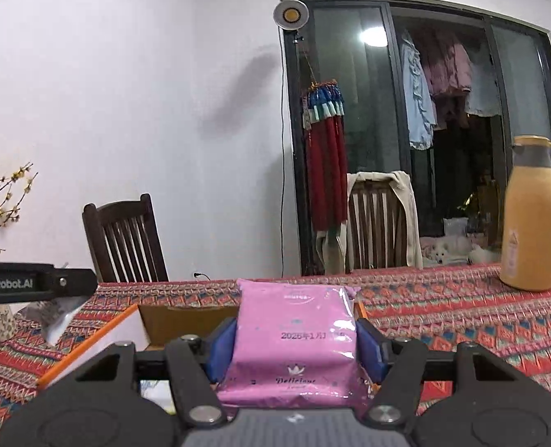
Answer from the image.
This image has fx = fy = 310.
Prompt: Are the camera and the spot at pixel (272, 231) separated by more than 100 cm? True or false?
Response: true

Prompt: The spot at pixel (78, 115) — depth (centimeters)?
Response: around 84.7 cm

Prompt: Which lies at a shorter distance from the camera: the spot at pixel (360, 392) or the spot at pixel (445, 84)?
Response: the spot at pixel (360, 392)

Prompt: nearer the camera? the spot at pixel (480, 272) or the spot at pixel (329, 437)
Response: the spot at pixel (329, 437)

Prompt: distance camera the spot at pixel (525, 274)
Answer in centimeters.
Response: around 44.8 cm

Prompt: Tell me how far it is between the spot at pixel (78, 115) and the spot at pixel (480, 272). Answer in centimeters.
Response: around 128.2 cm

